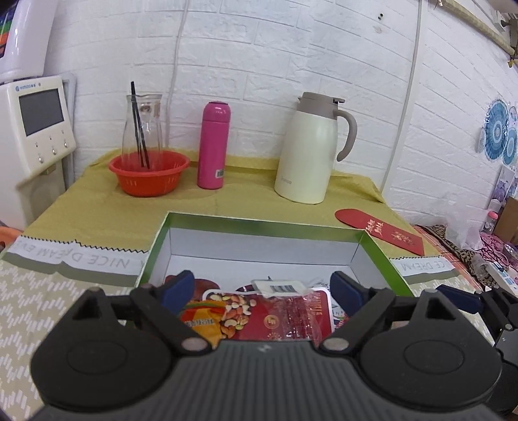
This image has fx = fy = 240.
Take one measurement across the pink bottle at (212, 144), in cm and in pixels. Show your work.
True size ≈ 6.1 cm
Endpoints: (199, 143), (226, 146)
Size in the image = √((226 - 199)² + (146 - 143)²) = 27 px
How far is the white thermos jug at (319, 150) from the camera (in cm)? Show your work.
True size ≈ 14.5 cm
Endpoints: (284, 138), (343, 158)
Size in the image = √((343 - 284)² + (158 - 138)²) = 62 px
Distance from the camera = focal length × true size / size in the image = 240 × 14.5 / 62 = 56.1 cm
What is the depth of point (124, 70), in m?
0.45
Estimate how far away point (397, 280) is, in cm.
25.4
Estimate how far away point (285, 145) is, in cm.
56.0
